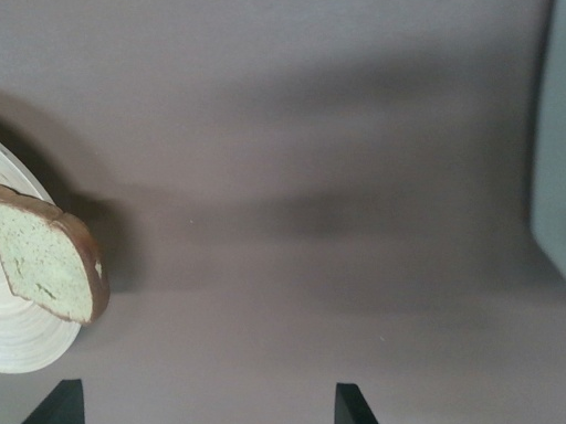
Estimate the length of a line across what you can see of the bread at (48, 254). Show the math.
Actual size ≈ 11.9 cm
Endpoints: (26, 194), (74, 321)
Size in the image = √((74 - 26)² + (321 - 194)²) = 136 px
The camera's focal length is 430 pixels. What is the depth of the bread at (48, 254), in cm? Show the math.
Depth = focal length × actual size / size in the image = 430 × 11.9 / 136 = 37.6 cm
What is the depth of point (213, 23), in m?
0.304
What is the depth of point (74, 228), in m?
0.332
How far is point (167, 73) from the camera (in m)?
0.328
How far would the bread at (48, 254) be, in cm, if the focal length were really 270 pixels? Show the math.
Depth = focal length × actual size / size in the image = 270 × 11.9 / 136 = 23.6 cm
